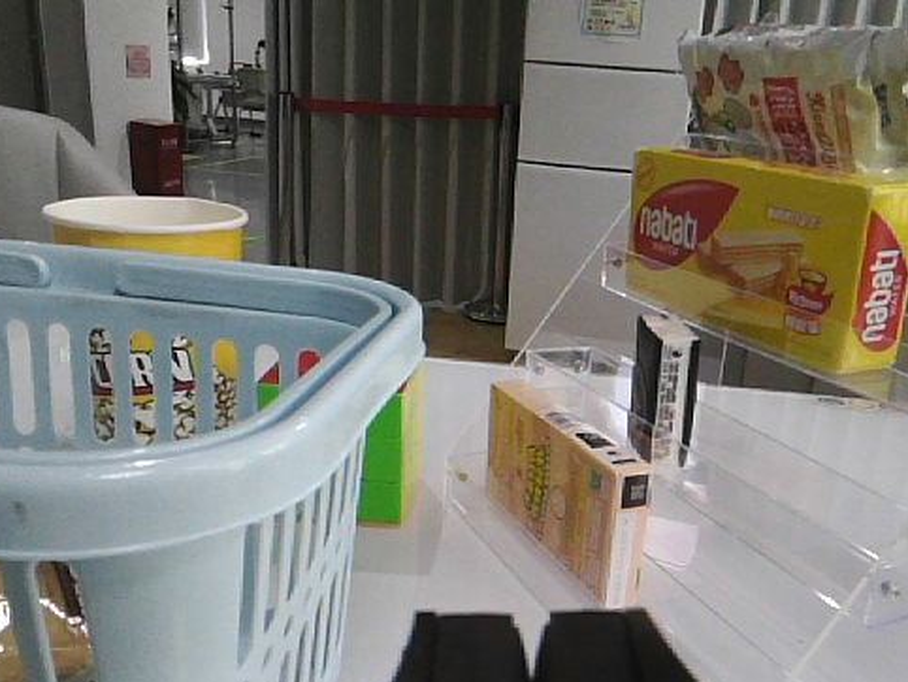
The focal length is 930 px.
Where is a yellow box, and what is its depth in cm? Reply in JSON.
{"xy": [794, 259], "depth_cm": 46.9}
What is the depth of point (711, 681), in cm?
45.7
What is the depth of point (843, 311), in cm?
44.6
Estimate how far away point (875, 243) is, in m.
0.432
